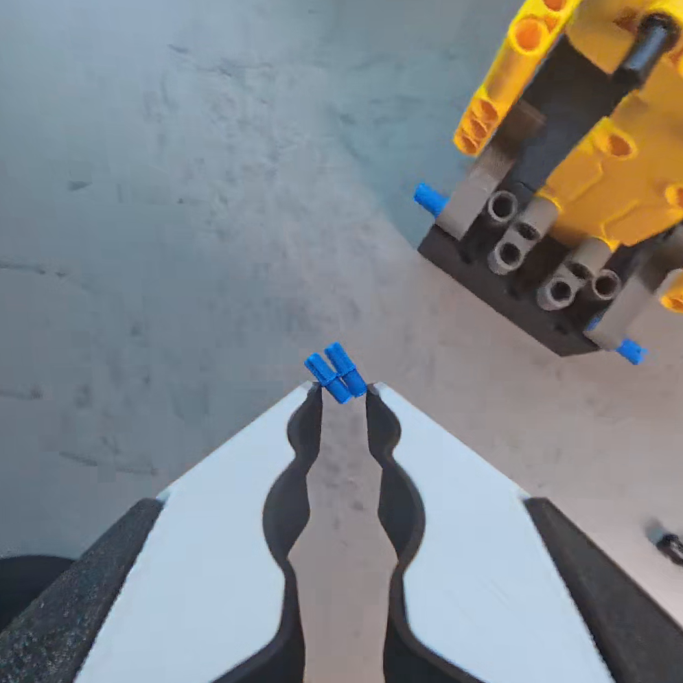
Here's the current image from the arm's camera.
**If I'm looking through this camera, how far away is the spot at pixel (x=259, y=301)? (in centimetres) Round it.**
Its depth is about 17 centimetres.

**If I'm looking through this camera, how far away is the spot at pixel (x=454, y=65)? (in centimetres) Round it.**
Its depth is about 18 centimetres.

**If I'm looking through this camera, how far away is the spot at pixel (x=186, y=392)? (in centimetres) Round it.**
Its depth is about 17 centimetres.

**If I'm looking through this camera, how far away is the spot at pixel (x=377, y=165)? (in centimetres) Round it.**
Its depth is about 18 centimetres.

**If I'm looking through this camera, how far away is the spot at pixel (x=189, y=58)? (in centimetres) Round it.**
Its depth is about 18 centimetres.

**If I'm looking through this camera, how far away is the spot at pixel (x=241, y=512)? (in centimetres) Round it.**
Its depth is about 9 centimetres.

